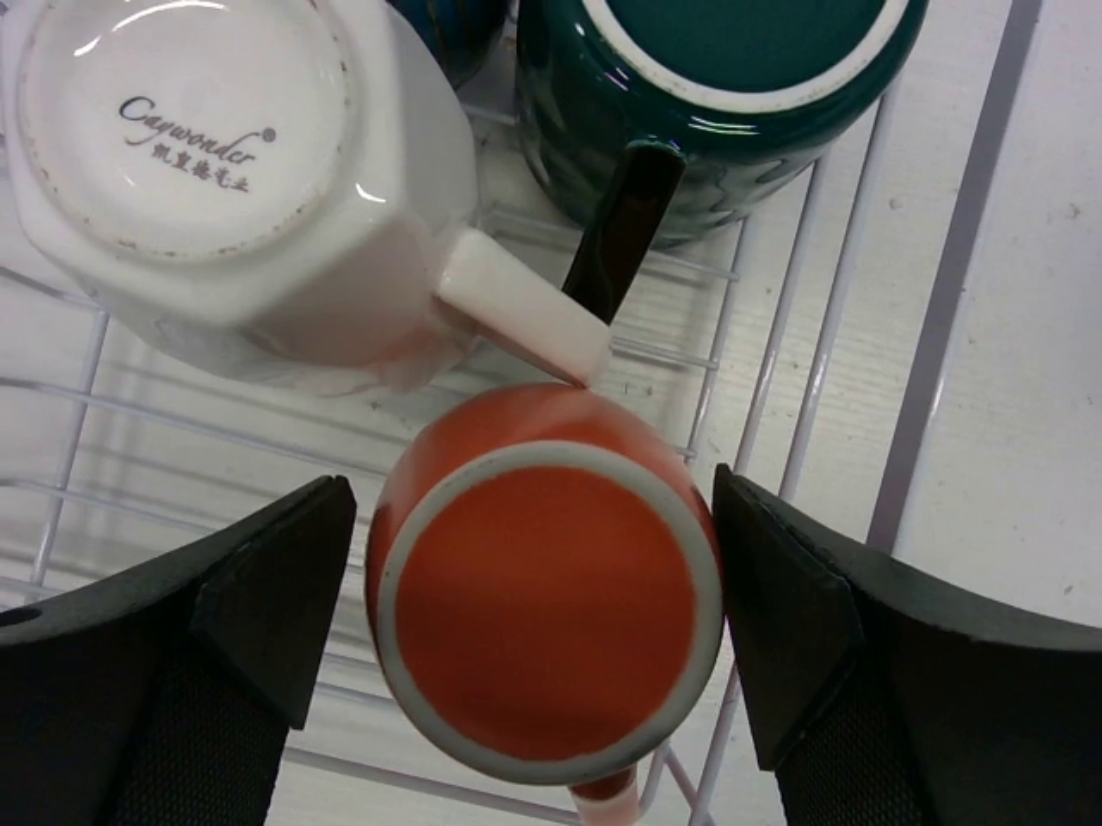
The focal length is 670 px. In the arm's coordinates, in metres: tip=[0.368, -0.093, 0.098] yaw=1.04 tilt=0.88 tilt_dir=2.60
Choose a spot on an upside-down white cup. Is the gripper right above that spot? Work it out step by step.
Upside-down white cup: at (224, 174)
Going straight down, the gripper lands at: (524, 529)
Offset right in the picture ≈ -0.043 m
Offset up in the picture ≈ 0.057 m
Picture right, in the arm's axes = (cos(yaw), sin(yaw)) = (cos(1.04), sin(1.04)) = (0.506, 0.862)
Picture up, in the arm's axes = (-sin(yaw), cos(yaw)) = (-0.862, 0.506)
Move = offset right × picture right + offset up × picture up = -0.043 × (0.506, 0.862) + 0.057 × (-0.862, 0.506) = (-0.071, -0.008) m
Target = tip + move = (0.368, -0.093) + (-0.071, -0.008) = (0.297, -0.101) m
Length of the move = √((-0.071)² + (-0.008)²) = 0.071 m
Lined up (within 0.02 m)? 0.071 ≥ 0.02, so no
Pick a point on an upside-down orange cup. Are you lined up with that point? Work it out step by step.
Upside-down orange cup: at (546, 611)
Going straight down, the gripper lands at: (524, 529)
Offset right in the picture ≈ 0.005 m
Offset up in the picture ≈ -0.008 m
Picture right, in the arm's axes = (cos(yaw), sin(yaw)) = (cos(1.04), sin(1.04)) = (0.506, 0.862)
Picture up, in the arm's axes = (-sin(yaw), cos(yaw)) = (-0.862, 0.506)
Move = offset right × picture right + offset up × picture up = 0.005 × (0.506, 0.862) + (-0.008) × (-0.862, 0.506) = (0.009, 0.000) m
Target = tip + move = (0.368, -0.093) + (0.009, 0.000) = (0.377, -0.093) m
Length of the move = √(0.009² + 0.000²) = 0.009 m
Lined up (within 0.02 m)? 0.009 < 0.02, so yes
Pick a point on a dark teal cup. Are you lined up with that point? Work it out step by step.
Dark teal cup: at (725, 86)
Going straight down, the gripper lands at: (524, 529)
Offset right in the picture ≈ 0.038 m
Offset up in the picture ≈ 0.087 m
Picture right, in the arm's axes = (cos(yaw), sin(yaw)) = (cos(1.04), sin(1.04)) = (0.506, 0.862)
Picture up, in the arm's axes = (-sin(yaw), cos(yaw)) = (-0.862, 0.506)
Move = offset right × picture right + offset up × picture up = 0.038 × (0.506, 0.862) + 0.087 × (-0.862, 0.506) = (-0.056, 0.077) m
Target = tip + move = (0.368, -0.093) + (-0.056, 0.077) = (0.312, -0.016) m
Length of the move = √((-0.056)² + 0.077²) = 0.095 m
Lined up (within 0.02 m)? 0.095 ≥ 0.02, so no
